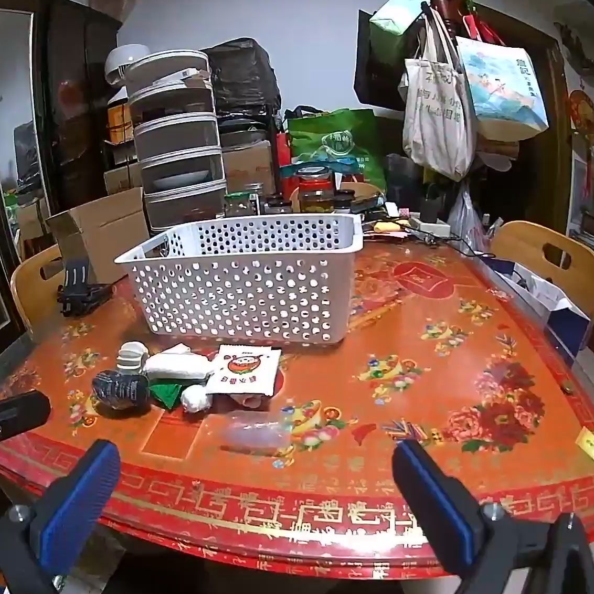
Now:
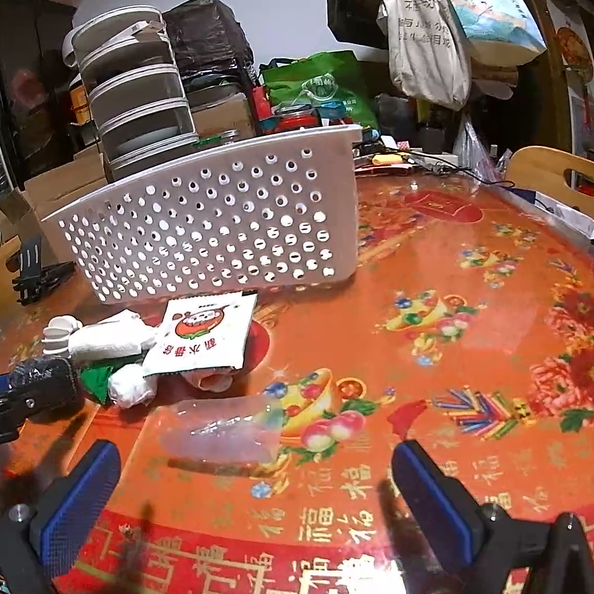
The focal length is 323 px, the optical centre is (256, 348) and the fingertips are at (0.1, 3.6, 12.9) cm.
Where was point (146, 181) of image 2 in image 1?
[212, 259]
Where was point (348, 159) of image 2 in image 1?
[348, 268]
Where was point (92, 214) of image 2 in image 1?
[163, 270]
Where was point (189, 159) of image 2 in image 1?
[247, 252]
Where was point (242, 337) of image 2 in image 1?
[272, 377]
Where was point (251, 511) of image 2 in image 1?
[272, 475]
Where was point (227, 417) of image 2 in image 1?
[259, 423]
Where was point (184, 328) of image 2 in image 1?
[234, 366]
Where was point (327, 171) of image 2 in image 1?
[335, 275]
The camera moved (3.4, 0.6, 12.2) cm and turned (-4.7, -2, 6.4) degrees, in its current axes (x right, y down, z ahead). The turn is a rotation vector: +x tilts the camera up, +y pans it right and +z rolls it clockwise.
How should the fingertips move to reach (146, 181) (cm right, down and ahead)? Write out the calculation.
Match in image 1: (212, 259)
Lens distortion: too large to triangulate
Depth by eye ≈ 20.5 cm
Right of the camera ≈ -8.1 cm
Down from the camera ≈ -12.3 cm
From the fingertips = (right, down, depth) − fingertips = (-8.1, -12.3, 20.5) − (0.1, 3.6, 12.9) = (-8.2, -15.9, 7.6) cm
Between the fingers? no
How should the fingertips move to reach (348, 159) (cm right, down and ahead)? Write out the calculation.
Match in image 1: (348, 268)
Lens distortion: too large to triangulate
Depth by eye ≈ 18.2 cm
Right of the camera ≈ 6.1 cm
Down from the camera ≈ -12.5 cm
From the fingertips = (right, down, depth) − fingertips = (6.1, -12.5, 18.2) − (0.1, 3.6, 12.9) = (6.0, -16.1, 5.3) cm
Between the fingers? no
